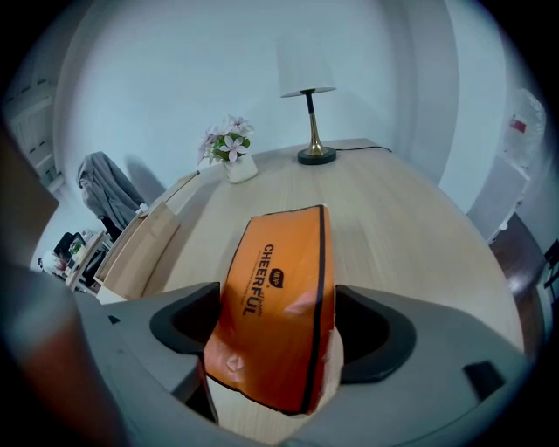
Where in the image can you see a tissue pack? Write "not visible" for anything that's not in the picture. (x=280, y=287)
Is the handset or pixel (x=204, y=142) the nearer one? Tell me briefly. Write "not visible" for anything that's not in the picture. not visible
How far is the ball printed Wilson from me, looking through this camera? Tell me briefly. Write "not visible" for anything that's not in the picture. not visible
